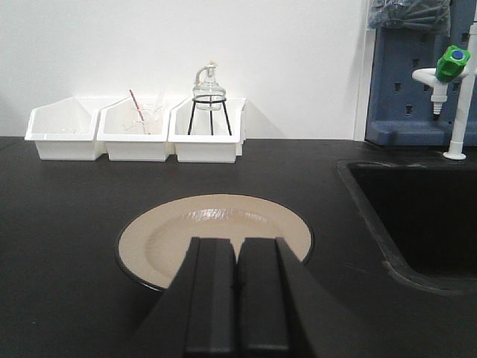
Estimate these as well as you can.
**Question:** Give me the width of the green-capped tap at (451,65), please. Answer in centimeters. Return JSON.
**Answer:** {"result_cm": 4.0}

